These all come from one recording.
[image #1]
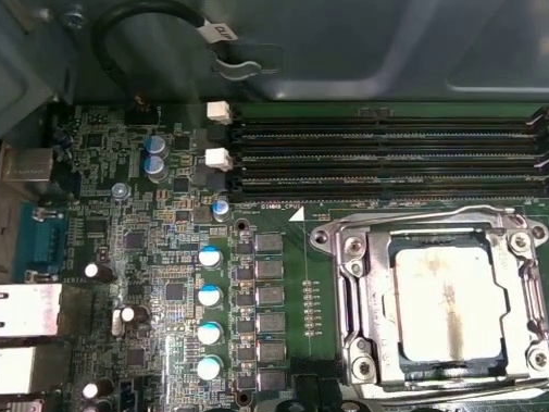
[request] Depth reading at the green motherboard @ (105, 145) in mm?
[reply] 188
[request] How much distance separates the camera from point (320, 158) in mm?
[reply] 187
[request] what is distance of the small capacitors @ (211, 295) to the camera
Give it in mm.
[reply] 163
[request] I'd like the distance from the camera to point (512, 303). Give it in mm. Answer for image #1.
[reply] 166
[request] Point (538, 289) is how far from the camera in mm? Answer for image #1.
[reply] 169
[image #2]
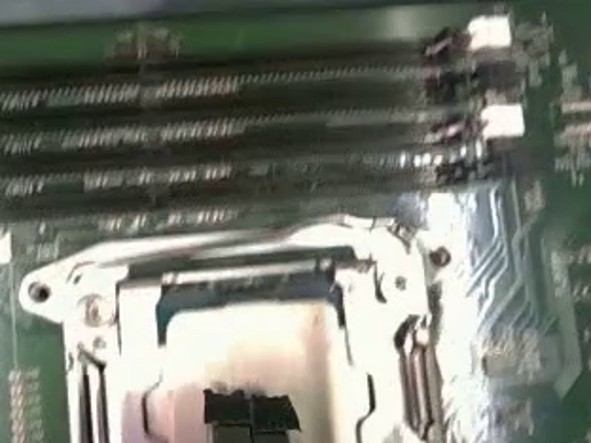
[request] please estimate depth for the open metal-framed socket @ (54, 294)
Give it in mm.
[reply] 170
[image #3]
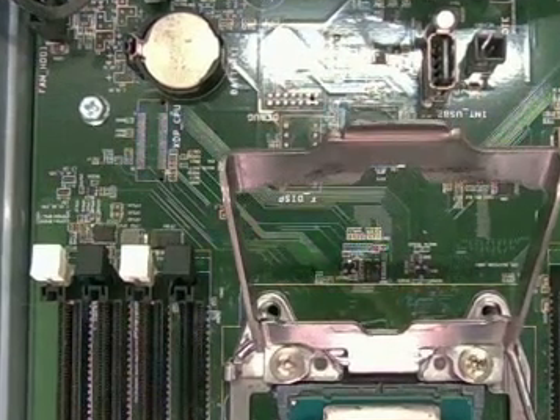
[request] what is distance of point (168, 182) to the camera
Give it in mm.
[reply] 167
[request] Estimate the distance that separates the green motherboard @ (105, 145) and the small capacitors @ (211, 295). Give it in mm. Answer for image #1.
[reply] 81
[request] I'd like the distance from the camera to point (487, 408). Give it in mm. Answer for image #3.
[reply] 150
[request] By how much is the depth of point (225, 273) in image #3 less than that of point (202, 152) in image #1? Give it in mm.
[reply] 25
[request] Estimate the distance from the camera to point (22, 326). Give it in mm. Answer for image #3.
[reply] 165
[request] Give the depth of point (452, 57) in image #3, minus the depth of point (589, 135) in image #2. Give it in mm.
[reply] -46
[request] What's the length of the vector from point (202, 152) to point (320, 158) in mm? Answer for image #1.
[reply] 51
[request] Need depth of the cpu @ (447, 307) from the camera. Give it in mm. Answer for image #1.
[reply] 164
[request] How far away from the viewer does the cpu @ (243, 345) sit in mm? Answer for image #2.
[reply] 171
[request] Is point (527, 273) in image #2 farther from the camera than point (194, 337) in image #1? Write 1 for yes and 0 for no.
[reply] 1
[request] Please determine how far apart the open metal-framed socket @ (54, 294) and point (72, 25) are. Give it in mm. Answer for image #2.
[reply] 65
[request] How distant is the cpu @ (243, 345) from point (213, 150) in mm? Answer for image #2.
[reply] 46
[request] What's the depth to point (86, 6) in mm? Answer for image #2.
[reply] 173
